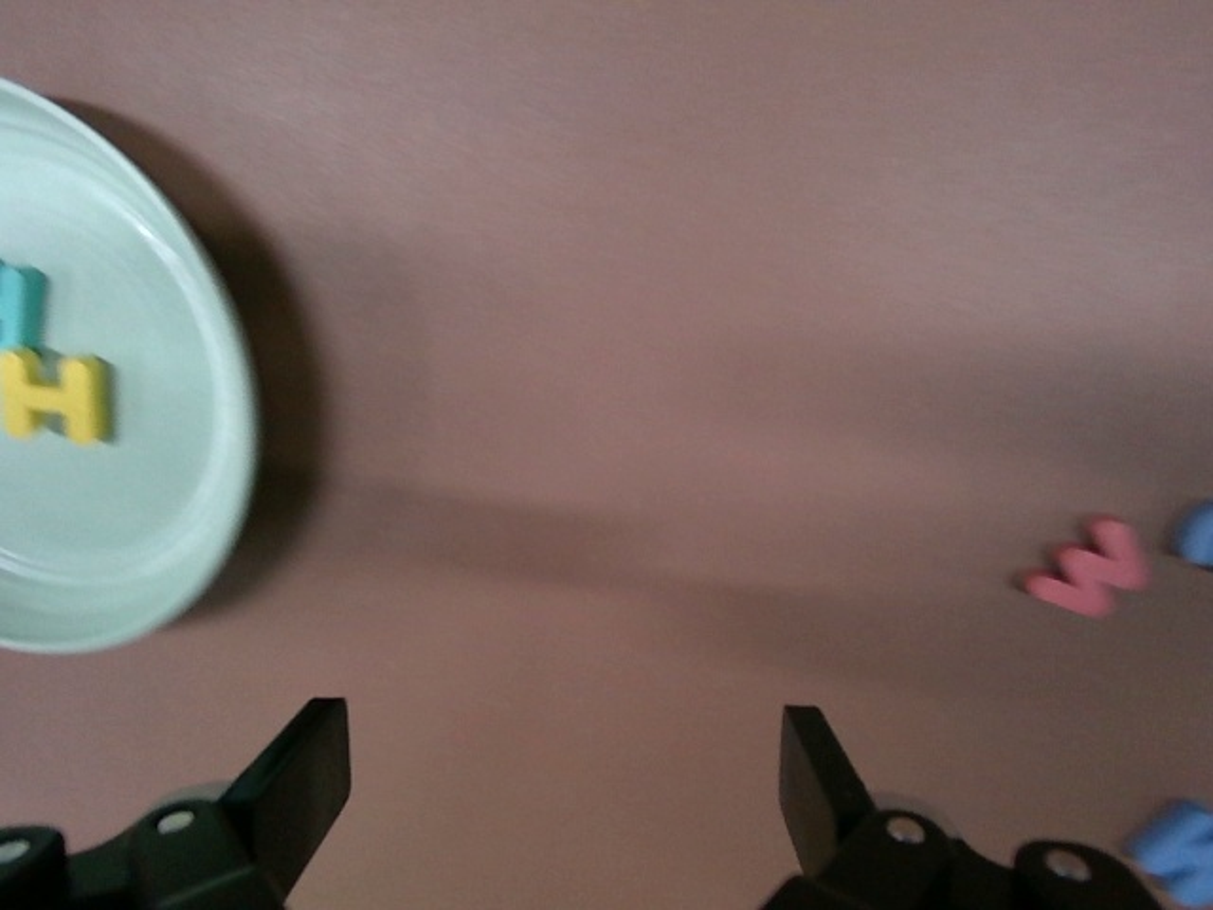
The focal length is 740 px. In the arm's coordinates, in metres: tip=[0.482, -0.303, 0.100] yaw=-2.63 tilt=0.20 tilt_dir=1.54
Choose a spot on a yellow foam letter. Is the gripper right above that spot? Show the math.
Yellow foam letter: at (78, 399)
Spot straight below the gripper: (614, 560)
Offset right in the picture: about -0.186 m
Offset up in the picture: about 0.062 m
Picture right, in the arm's axes = (cos(yaw), sin(yaw)) = (cos(-2.63), sin(-2.63)) = (-0.872, -0.490)
Picture up, in the arm's axes = (-sin(yaw), cos(yaw)) = (0.490, -0.872)
Move = offset right * picture right + offset up * picture up = -0.186 * (-0.872, -0.490) + 0.062 * (0.490, -0.872) = (0.193, 0.037) m
Target = tip + move = (0.482, -0.303) + (0.193, 0.037) = (0.675, -0.266) m
Distance to move = sqrt(0.193^2 + 0.037^2) = 0.197 m
Lined up (within 0.02 m)? 0.197 >= 0.02, so no
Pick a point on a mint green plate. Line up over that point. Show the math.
Mint green plate: at (120, 526)
Spot straight below the gripper: (614, 560)
Offset right in the picture: about -0.188 m
Offset up in the picture: about 0.012 m
Picture right, in the arm's axes = (cos(yaw), sin(yaw)) = (cos(-2.63), sin(-2.63)) = (-0.872, -0.490)
Picture up, in the arm's axes = (-sin(yaw), cos(yaw)) = (0.490, -0.872)
Move = offset right * picture right + offset up * picture up = -0.188 * (-0.872, -0.490) + 0.012 * (0.490, -0.872) = (0.170, 0.082) m
Target = tip + move = (0.482, -0.303) + (0.170, 0.082) = (0.652, -0.221) m
Distance to move = sqrt(0.170^2 + 0.082^2) = 0.189 m
Lined up before moving (within 0.02 m)? 0.189 >= 0.02, so no
